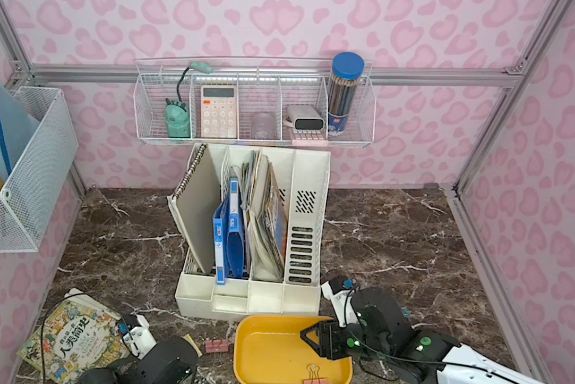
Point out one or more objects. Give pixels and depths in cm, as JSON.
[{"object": "grey spiral notebook", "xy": [193, 198], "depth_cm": 86.8}, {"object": "white digital clock", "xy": [303, 119], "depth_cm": 90.2}, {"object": "clear glass jar", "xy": [263, 125], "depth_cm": 97.2}, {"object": "green desk lamp", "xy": [177, 117], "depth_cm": 92.6}, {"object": "pink white calculator", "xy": [218, 110], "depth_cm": 96.8}]
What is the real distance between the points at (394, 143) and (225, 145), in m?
0.517
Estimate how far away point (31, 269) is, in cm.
102.1
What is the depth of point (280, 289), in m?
0.913
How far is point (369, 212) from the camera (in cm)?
117.6
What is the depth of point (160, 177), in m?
1.237
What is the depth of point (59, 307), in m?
0.974
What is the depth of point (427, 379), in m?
0.580
